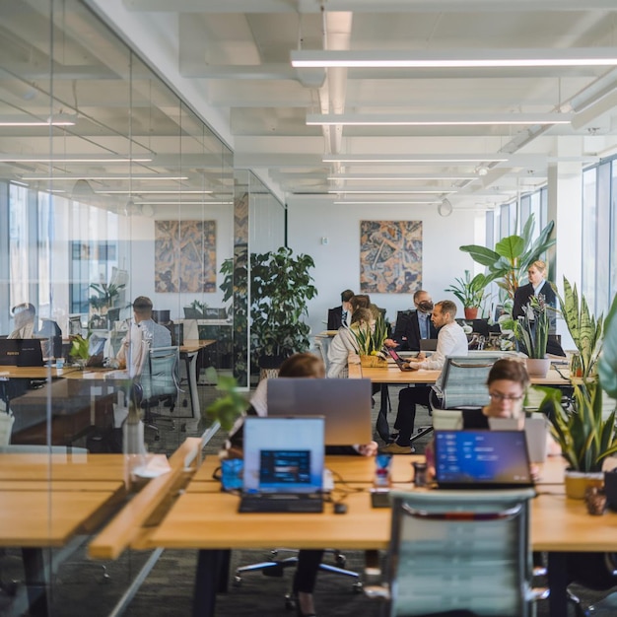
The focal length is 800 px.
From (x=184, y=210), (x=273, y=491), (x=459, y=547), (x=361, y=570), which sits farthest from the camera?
(x=184, y=210)

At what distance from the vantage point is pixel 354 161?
32.7 feet

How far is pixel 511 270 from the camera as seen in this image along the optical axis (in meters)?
12.5

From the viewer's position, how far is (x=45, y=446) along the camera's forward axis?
3137 mm

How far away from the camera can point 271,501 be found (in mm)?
3012

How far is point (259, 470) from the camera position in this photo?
3088 millimetres

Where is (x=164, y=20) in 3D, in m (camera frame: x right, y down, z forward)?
(-1.01, -2.02, 5.57)

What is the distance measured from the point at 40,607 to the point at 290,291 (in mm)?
9591

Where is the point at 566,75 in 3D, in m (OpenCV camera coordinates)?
(2.40, -2.17, 7.40)

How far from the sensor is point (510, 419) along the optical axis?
3504 mm

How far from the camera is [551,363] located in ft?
23.3

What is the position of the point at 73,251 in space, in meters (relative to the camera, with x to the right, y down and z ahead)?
(-1.04, -0.25, 3.54)

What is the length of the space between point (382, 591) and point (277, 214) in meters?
13.8

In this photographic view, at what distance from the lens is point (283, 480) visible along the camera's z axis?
10.2ft

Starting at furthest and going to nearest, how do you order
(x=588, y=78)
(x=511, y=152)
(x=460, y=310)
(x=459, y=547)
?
(x=460, y=310)
(x=511, y=152)
(x=588, y=78)
(x=459, y=547)

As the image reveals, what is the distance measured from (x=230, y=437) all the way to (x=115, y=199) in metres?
1.55

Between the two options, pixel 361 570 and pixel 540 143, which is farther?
pixel 540 143

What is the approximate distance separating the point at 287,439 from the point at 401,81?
646cm

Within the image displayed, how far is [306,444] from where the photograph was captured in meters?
3.08

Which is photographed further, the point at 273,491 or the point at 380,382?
the point at 380,382

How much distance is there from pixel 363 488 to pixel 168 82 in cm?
359

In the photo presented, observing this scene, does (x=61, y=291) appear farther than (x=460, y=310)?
No

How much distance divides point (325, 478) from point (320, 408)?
1.11 ft
